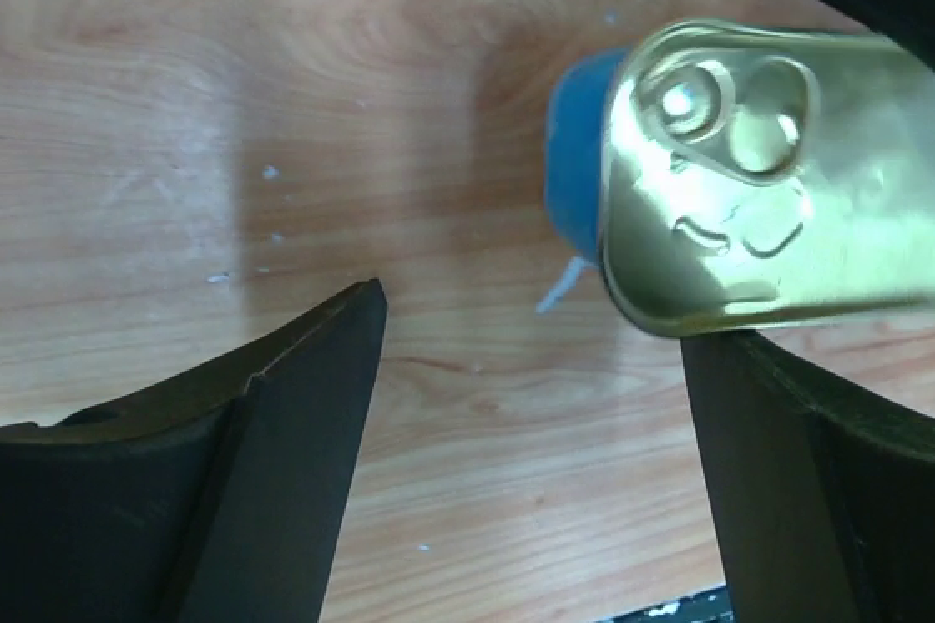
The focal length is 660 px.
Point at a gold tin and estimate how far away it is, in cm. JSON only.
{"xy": [798, 176], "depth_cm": 11.1}
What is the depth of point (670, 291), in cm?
11.1
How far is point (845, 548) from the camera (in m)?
0.070
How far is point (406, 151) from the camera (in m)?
0.146
